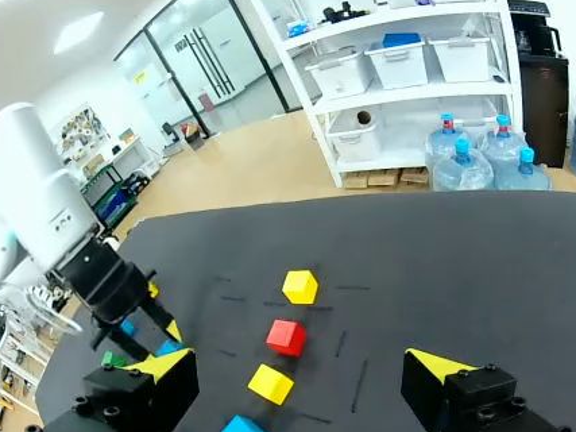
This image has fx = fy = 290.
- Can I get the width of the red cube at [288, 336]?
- About 1.5 inches.
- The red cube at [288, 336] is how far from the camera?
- About 11.7 inches.
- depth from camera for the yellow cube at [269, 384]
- About 10.5 inches.
